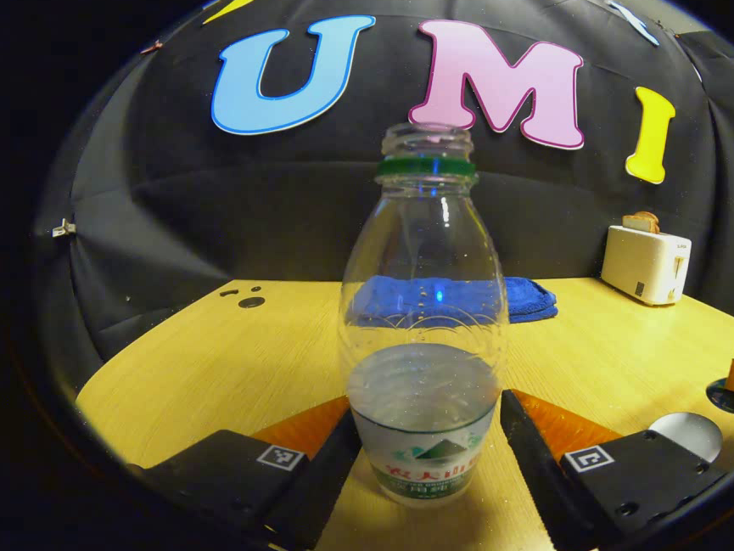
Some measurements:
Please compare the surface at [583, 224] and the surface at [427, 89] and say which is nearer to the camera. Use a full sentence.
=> In the depth comparison of the surface at [583, 224] and the surface at [427, 89], the closer one is the surface at [427, 89].
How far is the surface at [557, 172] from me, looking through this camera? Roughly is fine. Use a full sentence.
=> The estimated depth of the surface at [557, 172] from the camera is 0.39 meters.
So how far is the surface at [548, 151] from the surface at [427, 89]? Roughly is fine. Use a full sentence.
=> From the surface at [548, 151] to the surface at [427, 89] it is 0.26 meters.
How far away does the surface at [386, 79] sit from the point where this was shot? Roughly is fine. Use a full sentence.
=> The distance between the lens and the surface at [386, 79] is 0.34 meters.
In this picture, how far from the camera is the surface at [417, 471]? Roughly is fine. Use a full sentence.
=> Seen from the camera, the surface at [417, 471] lies at a depth of 0.09 meters.
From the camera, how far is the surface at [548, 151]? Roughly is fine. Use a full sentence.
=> The depth of the surface at [548, 151] is 0.37 meters.
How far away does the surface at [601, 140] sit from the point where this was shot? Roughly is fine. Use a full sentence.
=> Looking through the camera, the surface at [601, 140] is about 0.34 meters away.
